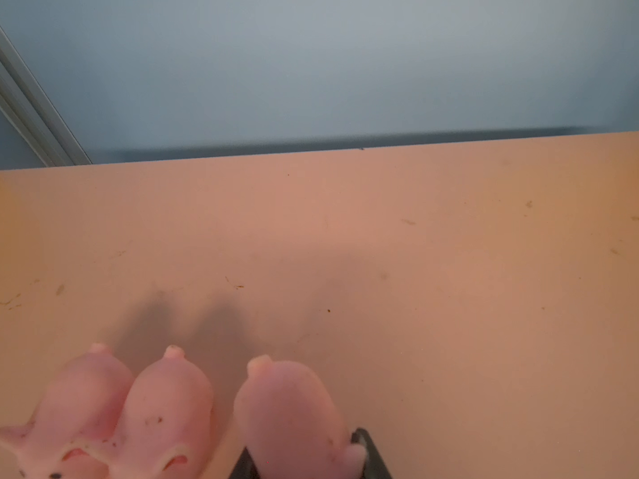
If you measured from the camera, would the spot at 589,4 or the spot at 634,421 be closer?

The spot at 634,421, it seems.

Tell me which of the spot at 372,215 and the spot at 376,360 is more distant from the lens.

My answer is the spot at 372,215.

Tell me if the spot at 331,99 is farther away than the spot at 101,245.

Yes

How far back from the lens is the spot at 14,311?

Looks like 14.8cm.

How far apart are the spot at 372,215 and the spot at 101,245 in real space, point to point?

roughly 16.3cm

How far is the spot at 376,360 away from the spot at 634,421?

My estimate is 9.6cm.

